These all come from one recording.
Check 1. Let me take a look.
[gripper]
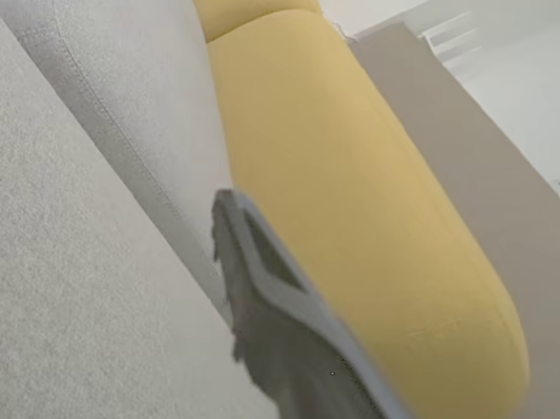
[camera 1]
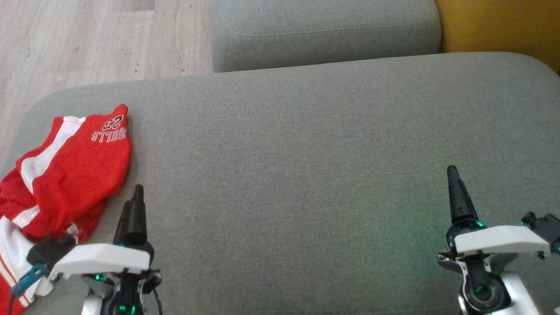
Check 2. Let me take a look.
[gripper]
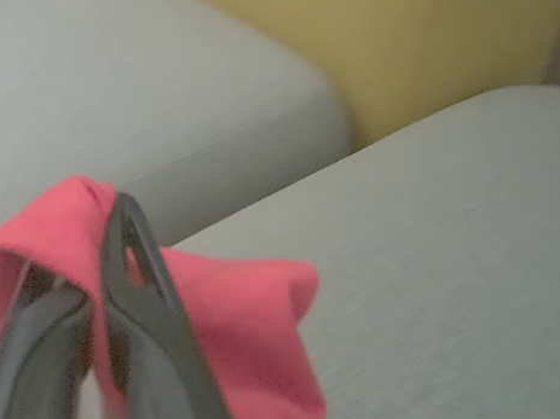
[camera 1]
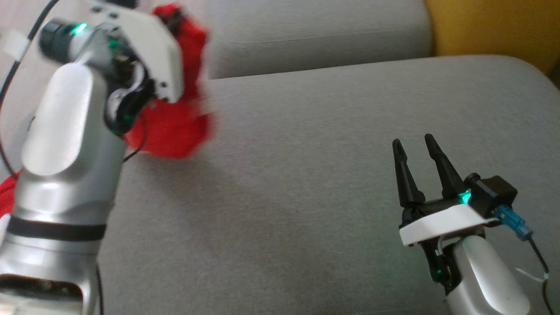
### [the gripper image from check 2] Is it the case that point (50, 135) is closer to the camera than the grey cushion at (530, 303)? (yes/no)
No

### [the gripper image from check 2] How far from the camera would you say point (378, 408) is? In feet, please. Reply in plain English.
Around 1.4 ft.

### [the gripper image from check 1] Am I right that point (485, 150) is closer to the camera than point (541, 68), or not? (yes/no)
Yes

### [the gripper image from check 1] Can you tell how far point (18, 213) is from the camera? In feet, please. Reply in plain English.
Around 0.9 ft.

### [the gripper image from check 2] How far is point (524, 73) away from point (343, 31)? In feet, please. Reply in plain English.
About 0.9 ft, straight-line.

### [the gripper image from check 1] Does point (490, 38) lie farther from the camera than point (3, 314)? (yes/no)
Yes

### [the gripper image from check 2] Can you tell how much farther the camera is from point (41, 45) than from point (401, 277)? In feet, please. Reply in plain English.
Looks like 1.0 ft.

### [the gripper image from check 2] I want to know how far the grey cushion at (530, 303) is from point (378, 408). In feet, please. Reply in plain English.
Close to 0.5 ft.

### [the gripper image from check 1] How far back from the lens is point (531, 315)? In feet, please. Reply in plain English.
Roughly 4.0 ft from the viewpoint.

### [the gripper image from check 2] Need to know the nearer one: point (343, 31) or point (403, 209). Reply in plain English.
Point (403, 209), I think.

